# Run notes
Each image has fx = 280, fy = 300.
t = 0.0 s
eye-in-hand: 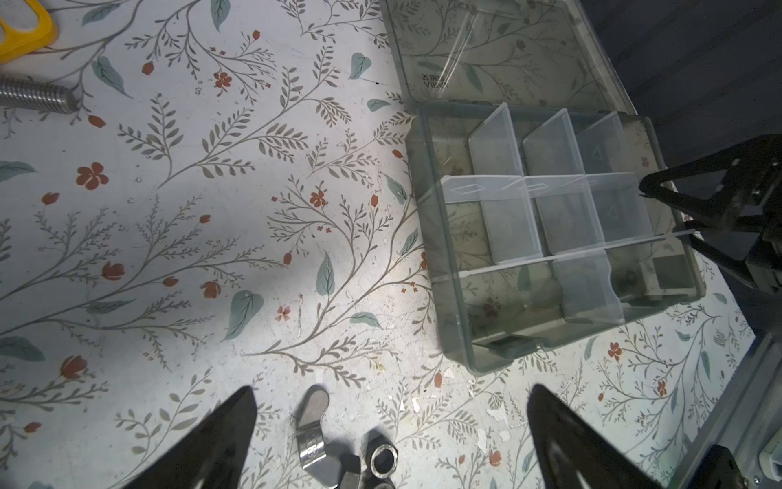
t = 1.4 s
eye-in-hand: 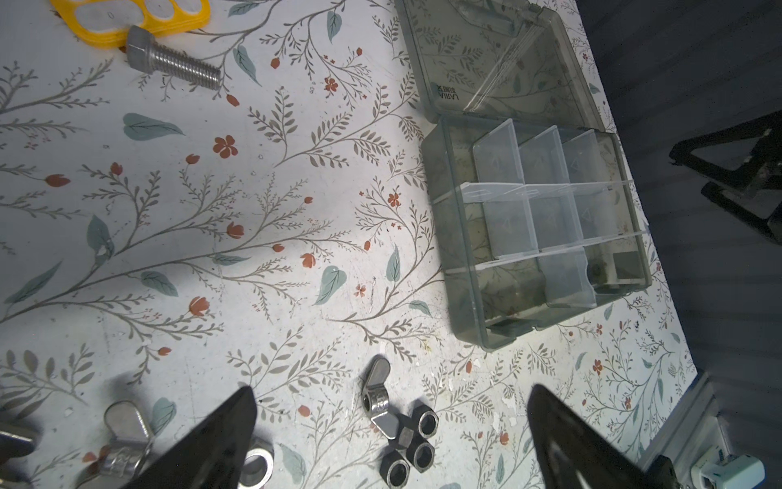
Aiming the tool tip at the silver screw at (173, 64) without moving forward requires 0.149 metres to the left and 0.108 metres up.
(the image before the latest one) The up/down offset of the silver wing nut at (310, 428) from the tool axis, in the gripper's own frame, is 0.095 metres down.
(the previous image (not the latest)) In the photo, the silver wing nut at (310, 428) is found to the left of the gripper.
